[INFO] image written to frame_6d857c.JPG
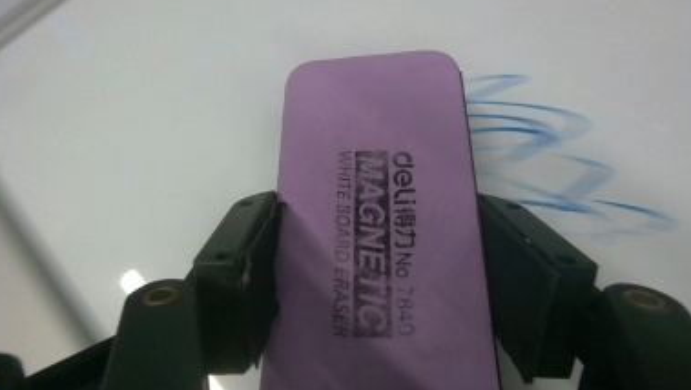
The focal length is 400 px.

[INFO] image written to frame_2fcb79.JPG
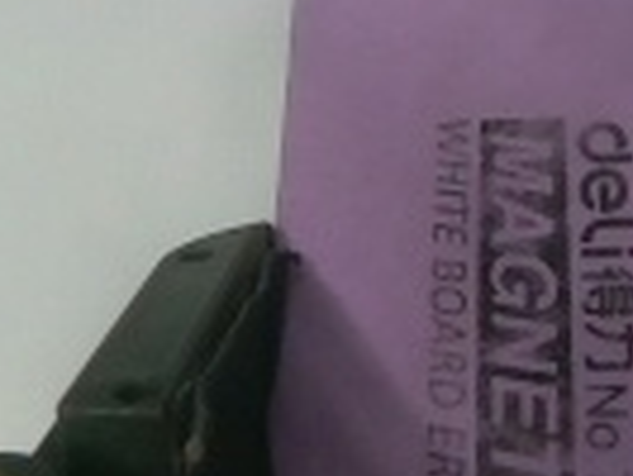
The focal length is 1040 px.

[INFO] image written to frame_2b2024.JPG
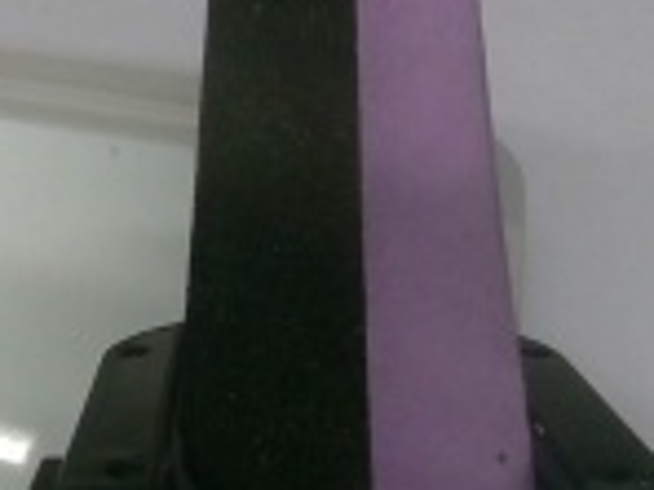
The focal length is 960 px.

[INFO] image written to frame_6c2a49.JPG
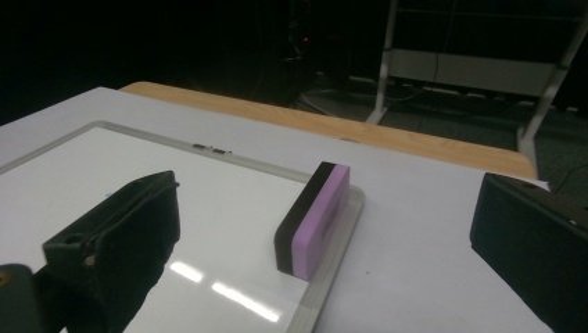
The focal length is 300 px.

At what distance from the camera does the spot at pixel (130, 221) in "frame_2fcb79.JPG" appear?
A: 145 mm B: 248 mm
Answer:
A: 145 mm
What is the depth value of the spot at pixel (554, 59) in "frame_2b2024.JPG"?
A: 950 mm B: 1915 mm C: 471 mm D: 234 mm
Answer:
D: 234 mm
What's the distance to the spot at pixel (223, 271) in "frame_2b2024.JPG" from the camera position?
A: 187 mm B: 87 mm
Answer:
B: 87 mm
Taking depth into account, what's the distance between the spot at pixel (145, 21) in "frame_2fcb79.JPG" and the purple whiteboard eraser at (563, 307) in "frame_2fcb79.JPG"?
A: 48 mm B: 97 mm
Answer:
B: 97 mm
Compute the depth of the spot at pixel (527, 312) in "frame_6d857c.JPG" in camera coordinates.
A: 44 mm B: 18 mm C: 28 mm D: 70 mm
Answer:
D: 70 mm
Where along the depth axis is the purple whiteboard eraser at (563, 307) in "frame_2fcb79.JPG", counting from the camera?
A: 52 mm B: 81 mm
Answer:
B: 81 mm
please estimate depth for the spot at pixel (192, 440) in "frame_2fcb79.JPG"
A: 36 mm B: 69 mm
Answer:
B: 69 mm
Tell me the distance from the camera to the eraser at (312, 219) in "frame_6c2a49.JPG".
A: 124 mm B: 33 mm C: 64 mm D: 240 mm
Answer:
D: 240 mm
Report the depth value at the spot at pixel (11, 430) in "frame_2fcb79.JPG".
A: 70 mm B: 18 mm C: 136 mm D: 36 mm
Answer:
C: 136 mm
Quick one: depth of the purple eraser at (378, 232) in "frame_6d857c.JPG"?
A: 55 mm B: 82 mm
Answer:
B: 82 mm
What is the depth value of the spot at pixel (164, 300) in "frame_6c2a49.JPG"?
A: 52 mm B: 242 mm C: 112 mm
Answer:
B: 242 mm
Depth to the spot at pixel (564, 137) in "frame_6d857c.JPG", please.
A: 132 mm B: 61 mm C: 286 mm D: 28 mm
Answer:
A: 132 mm
